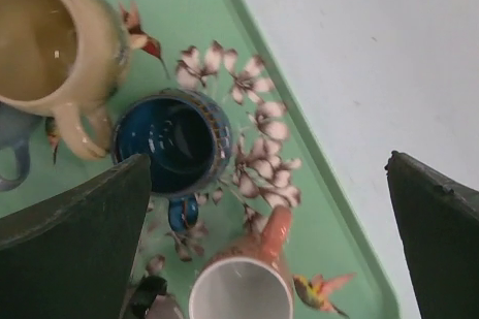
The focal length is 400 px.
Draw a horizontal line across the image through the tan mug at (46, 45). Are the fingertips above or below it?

Below.

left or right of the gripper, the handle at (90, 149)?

Left.

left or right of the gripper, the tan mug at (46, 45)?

Left.

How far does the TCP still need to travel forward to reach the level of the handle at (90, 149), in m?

Around 0.080 metres.

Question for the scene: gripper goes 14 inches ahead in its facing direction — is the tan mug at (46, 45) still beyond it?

No.

